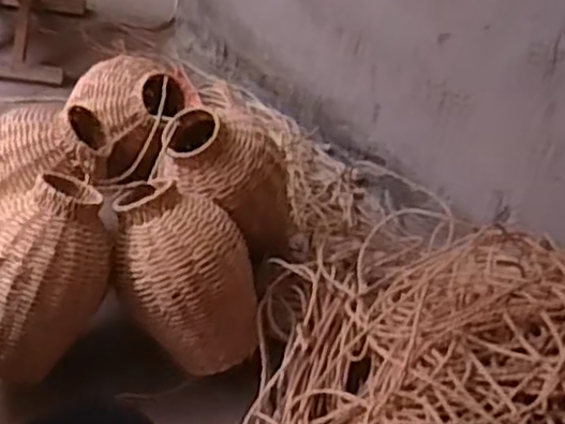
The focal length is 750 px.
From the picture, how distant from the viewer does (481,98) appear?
1.175 meters

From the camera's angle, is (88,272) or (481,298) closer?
(88,272)

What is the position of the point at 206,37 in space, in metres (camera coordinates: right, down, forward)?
(-0.159, -0.352, 1.561)

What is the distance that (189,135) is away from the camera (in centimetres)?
106.7

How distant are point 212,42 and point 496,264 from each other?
0.804 metres

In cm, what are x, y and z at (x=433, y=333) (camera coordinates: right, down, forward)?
(17.8, 14.7, 92.0)

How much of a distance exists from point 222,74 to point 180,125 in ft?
1.697

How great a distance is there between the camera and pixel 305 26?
53.80 inches

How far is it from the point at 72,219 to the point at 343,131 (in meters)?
0.667

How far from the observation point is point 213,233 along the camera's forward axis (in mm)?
944

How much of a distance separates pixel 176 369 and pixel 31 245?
29.2 centimetres

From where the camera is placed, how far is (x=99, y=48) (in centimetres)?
154.5

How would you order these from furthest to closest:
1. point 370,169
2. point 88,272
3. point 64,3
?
point 64,3
point 370,169
point 88,272

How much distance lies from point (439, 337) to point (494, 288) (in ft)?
0.381

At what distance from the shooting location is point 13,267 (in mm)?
851

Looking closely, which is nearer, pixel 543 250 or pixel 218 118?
pixel 543 250

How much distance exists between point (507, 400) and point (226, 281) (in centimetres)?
35.4

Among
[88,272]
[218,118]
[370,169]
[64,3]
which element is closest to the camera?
[88,272]

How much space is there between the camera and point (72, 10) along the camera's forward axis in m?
1.630

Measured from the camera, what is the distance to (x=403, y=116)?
51.61 inches

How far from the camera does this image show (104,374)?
1014mm

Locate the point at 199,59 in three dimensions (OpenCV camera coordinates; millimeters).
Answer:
(-177, -315, 1598)
